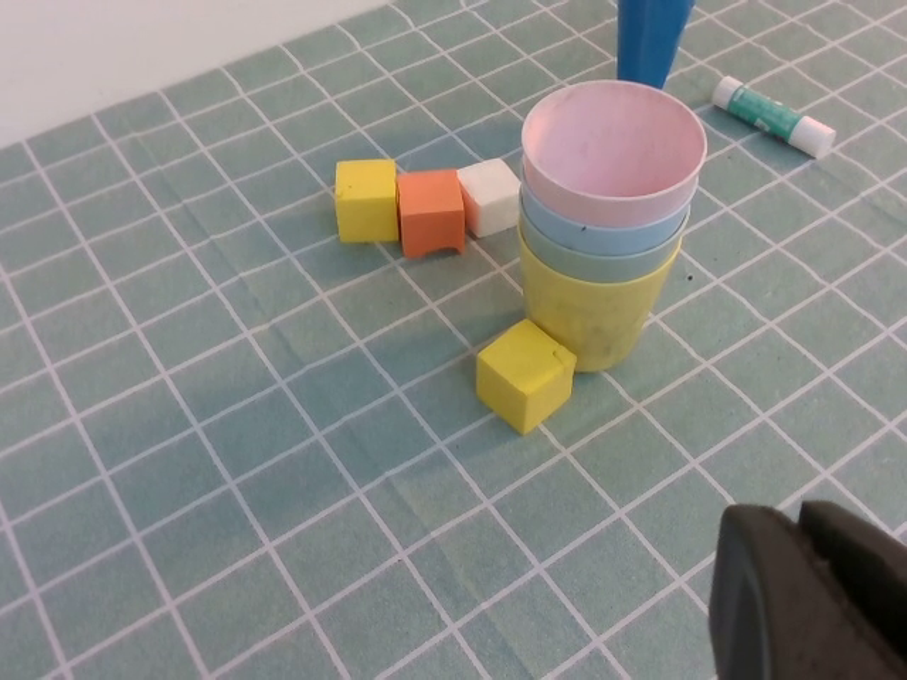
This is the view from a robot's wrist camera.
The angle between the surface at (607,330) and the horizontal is 79 deg.
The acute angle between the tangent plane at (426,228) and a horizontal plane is 88 deg.
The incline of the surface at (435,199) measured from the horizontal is 1 deg.
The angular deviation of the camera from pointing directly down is 40 deg.
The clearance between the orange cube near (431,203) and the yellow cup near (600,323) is 8.2 cm.
